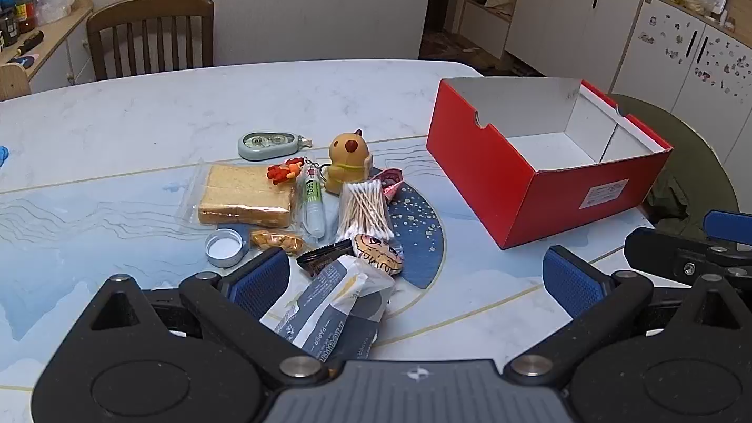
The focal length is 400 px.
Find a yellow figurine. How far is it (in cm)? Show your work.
Pixel: (348, 161)
Opposite edges: (331, 162), (371, 162)
Apparent span = 371 - 331 = 40 px
True span ~ 4.3 cm
Depth = focal length * true span / apparent span = 400 * 4.3 / 40 = 43.0 cm
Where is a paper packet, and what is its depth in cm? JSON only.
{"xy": [329, 305], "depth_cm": 24.1}
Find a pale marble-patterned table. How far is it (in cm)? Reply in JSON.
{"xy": [158, 121], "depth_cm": 49.4}
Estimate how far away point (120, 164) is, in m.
0.407
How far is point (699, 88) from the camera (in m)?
1.556
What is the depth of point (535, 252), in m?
0.419
